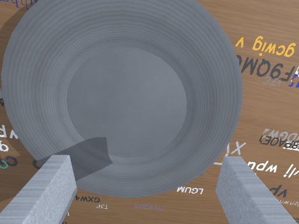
the plate at x=123, y=91 distance from lens: 4.8 inches.
the surface at x=77, y=159 camera distance: 5.5 inches.
viewer distance to the surface at x=232, y=33: 4.4 inches.
